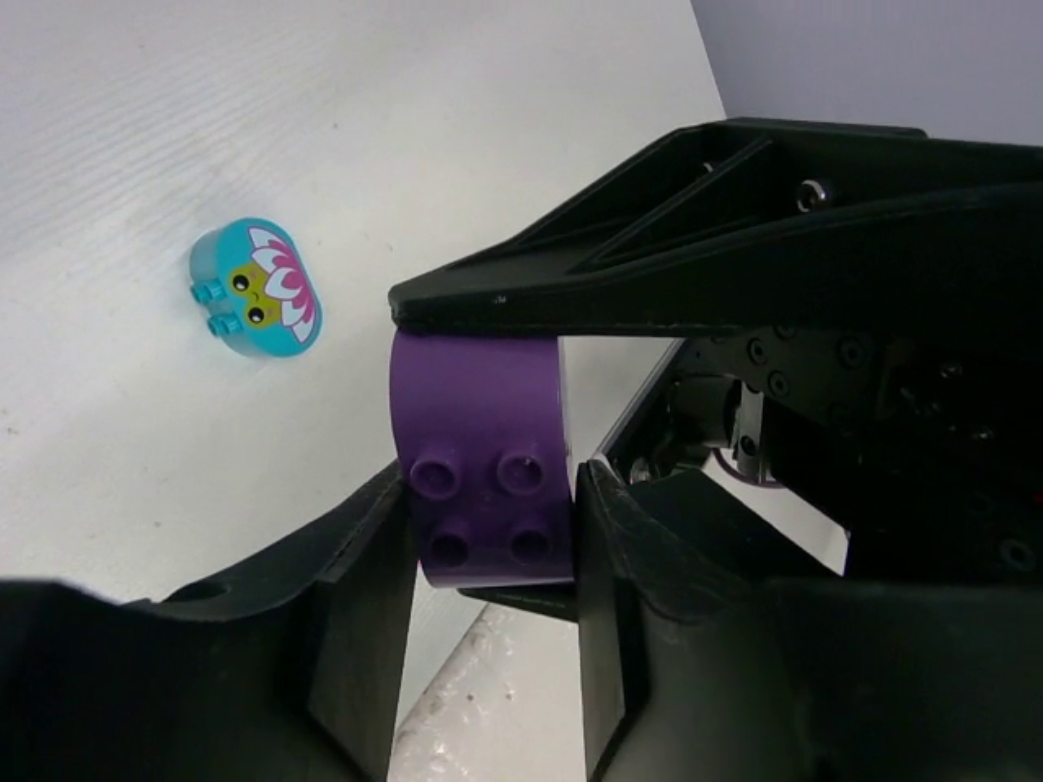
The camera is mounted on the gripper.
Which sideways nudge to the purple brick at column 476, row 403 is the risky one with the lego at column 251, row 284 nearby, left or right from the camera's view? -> left
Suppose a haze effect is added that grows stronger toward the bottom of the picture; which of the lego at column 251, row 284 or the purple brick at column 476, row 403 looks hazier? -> the purple brick
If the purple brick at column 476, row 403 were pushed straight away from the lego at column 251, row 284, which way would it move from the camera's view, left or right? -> right
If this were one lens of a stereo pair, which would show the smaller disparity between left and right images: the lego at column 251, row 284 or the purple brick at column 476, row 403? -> the lego
